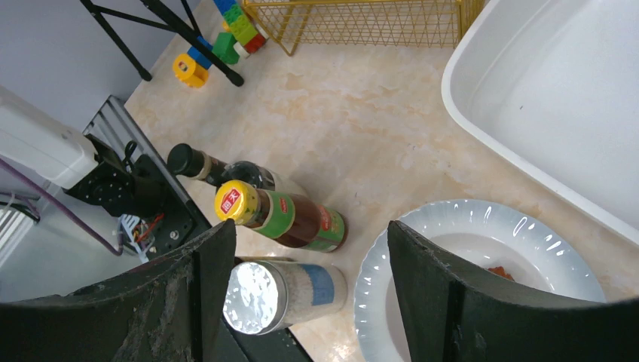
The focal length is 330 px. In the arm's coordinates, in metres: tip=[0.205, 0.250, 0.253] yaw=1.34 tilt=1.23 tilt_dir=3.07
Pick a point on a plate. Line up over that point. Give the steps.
Plate: pixel (482, 230)
Going straight down, the gripper lands at: (404, 266)
Gap right in the image ≈ 0.081 m
Gap up in the image ≈ 0.028 m
Image right, in the arm's axes = (cos(yaw), sin(yaw)) = (cos(1.34), sin(1.34)) = (0.229, 0.973)
Image up, in the arm's axes = (-sin(yaw), cos(yaw)) = (-0.973, 0.229)
Move = gap right · image right + gap up · image up = 0.081 · (0.229, 0.973) + 0.028 · (-0.973, 0.229) = (-0.009, 0.085) m
New position = tip + move = (0.205, 0.250) + (-0.009, 0.085) = (0.196, 0.335) m
Length of the move = √((-0.009)² + 0.085²) = 0.085 m
Lined up before moving (within 0.02 m)? 0.085 ≥ 0.02, so no
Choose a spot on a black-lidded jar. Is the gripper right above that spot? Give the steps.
Black-lidded jar: pixel (191, 164)
Going straight down, the gripper lands at: (404, 266)
Gap right in the image ≈ -0.228 m
Gap up in the image ≈ 0.120 m
Image right, in the arm's axes = (cos(yaw), sin(yaw)) = (cos(1.34), sin(1.34)) = (0.229, 0.973)
Image up, in the arm's axes = (-sin(yaw), cos(yaw)) = (-0.973, 0.229)
Move = gap right · image right + gap up · image up = -0.228 · (0.229, 0.973) + 0.120 · (-0.973, 0.229) = (-0.169, -0.194) m
New position = tip + move = (0.205, 0.250) + (-0.169, -0.194) = (0.036, 0.056) m
Length of the move = √((-0.169)² + (-0.194)²) = 0.257 m
Lined up (within 0.02 m)? 0.257 ≥ 0.02, so no
